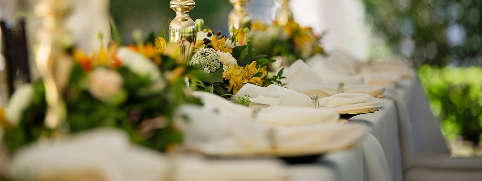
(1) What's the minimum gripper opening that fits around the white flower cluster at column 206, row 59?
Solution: A gripper closing on the white flower cluster at column 206, row 59 needs an opening of about 0.07 meters.
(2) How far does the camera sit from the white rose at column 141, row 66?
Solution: The white rose at column 141, row 66 is at a depth of 1.16 meters.
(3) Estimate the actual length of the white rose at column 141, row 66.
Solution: At full length, the white rose at column 141, row 66 measures close to 0.10 meters.
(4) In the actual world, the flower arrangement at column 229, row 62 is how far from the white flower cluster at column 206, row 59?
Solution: The straight-line distance between the flower arrangement at column 229, row 62 and the white flower cluster at column 206, row 59 is 0.10 meters.
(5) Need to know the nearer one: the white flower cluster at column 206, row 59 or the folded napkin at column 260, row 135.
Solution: Looking at the white flower cluster at column 206, row 59 and the folded napkin at column 260, row 135, the camera sits closer to the folded napkin.
